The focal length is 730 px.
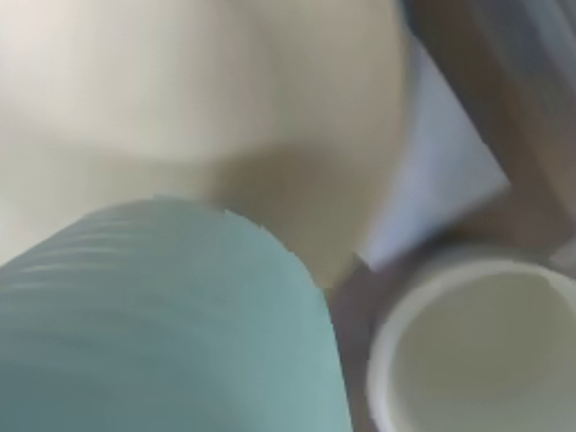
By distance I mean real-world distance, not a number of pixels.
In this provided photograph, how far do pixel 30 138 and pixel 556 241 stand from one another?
0.22 meters

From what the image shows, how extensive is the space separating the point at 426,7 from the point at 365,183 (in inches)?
3.76

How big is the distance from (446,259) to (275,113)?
94 mm

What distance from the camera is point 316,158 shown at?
0.924 feet

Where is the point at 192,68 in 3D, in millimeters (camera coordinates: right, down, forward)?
(-37, -58, 300)

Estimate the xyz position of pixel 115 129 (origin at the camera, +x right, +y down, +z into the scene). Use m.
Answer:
(-0.068, -0.034, 0.307)

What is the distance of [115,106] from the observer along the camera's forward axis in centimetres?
30.6

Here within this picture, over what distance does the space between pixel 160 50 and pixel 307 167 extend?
0.08 m

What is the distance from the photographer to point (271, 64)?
0.958ft

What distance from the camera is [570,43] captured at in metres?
0.30

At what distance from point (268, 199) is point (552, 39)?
0.14 metres

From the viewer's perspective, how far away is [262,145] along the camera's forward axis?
0.974ft

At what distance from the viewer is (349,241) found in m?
0.25

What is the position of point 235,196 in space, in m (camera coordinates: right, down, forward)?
(-0.020, -0.007, 0.300)

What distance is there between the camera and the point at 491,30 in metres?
0.30

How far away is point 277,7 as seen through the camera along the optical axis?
28.3 cm

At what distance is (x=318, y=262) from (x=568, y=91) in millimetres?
137

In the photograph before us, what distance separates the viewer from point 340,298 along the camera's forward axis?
325 millimetres
